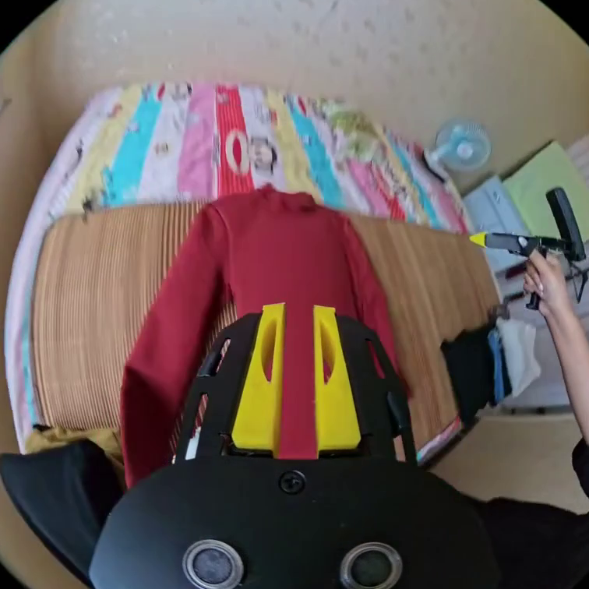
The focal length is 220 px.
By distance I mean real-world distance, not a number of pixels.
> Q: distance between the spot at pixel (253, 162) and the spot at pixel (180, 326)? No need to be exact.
50 cm
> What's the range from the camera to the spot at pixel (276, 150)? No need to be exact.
62 cm
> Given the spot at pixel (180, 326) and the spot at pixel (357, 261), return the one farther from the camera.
The spot at pixel (357, 261)
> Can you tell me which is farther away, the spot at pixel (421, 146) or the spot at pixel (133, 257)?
The spot at pixel (421, 146)
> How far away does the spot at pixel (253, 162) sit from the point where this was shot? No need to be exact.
57 cm
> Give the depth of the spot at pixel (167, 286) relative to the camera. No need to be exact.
35 cm
